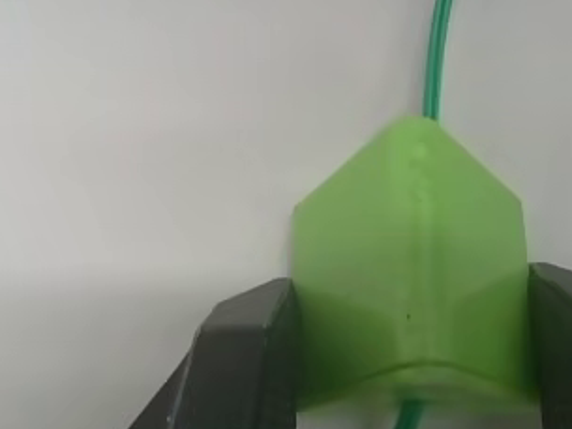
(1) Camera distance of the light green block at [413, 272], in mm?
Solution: 84
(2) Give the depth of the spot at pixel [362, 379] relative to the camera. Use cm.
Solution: 8
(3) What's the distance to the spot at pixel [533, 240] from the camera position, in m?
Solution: 0.11
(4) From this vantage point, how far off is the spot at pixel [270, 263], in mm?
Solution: 110
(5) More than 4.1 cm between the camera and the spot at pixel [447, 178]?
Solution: yes
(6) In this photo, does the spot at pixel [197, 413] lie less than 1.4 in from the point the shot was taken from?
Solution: no
